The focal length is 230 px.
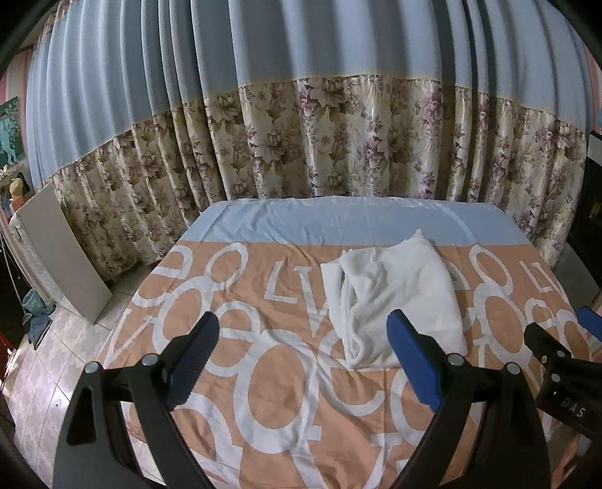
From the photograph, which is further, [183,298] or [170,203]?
[170,203]

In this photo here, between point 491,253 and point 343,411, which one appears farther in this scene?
point 491,253

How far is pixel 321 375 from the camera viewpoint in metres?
0.280

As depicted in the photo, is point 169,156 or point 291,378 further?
point 169,156

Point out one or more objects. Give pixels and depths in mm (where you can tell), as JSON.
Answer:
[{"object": "folded white garment", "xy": [399, 297], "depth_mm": 317}, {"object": "pale board", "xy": [64, 256]}]

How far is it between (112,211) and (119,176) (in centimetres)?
30.7

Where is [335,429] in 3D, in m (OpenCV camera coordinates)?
(0.041, 0.221, 0.214)

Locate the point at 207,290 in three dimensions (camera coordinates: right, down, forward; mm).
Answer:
(-189, 89, 436)

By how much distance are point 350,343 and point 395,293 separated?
10.5 cm

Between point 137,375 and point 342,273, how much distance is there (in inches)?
14.21

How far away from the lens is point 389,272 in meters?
0.377

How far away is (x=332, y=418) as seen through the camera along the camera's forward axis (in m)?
0.227

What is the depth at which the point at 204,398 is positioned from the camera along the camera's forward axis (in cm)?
25.4

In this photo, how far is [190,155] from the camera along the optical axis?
0.830 meters

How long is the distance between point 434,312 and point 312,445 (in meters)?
0.244

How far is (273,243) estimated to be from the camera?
0.546 m

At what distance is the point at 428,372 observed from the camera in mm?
67

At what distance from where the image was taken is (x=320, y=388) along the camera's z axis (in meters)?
0.265
